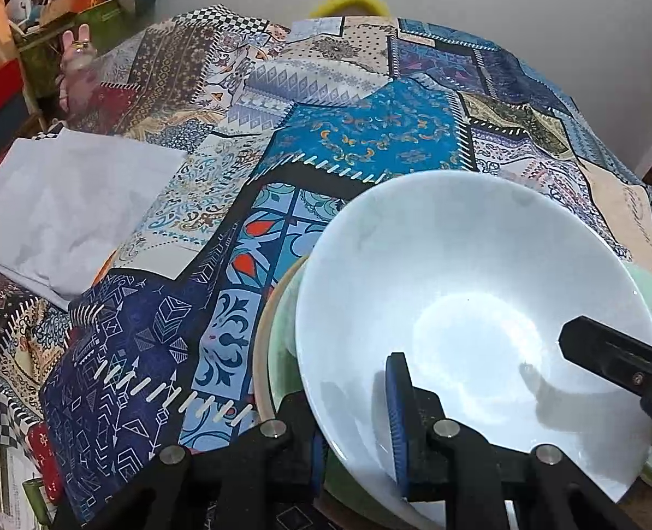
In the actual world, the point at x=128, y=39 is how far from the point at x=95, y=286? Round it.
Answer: approximately 71 cm
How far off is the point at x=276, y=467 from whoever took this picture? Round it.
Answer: approximately 7 cm
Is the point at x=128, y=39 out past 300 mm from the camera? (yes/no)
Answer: yes
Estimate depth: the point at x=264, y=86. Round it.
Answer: approximately 46 cm
